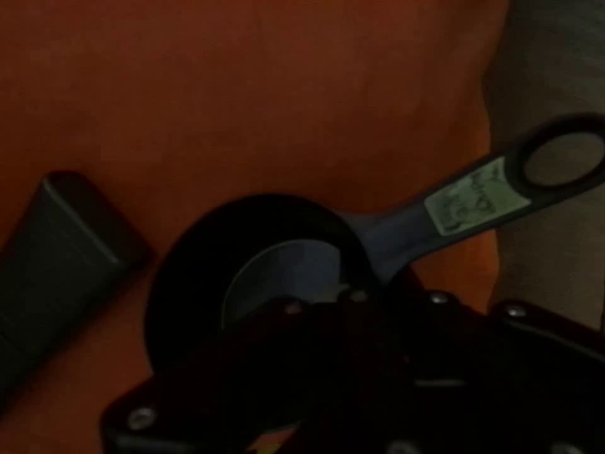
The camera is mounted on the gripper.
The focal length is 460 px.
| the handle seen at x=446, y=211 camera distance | 15cm. |
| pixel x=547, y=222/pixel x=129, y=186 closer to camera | Pixel x=129, y=186. |
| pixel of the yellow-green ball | No yellow-green ball in this image. |
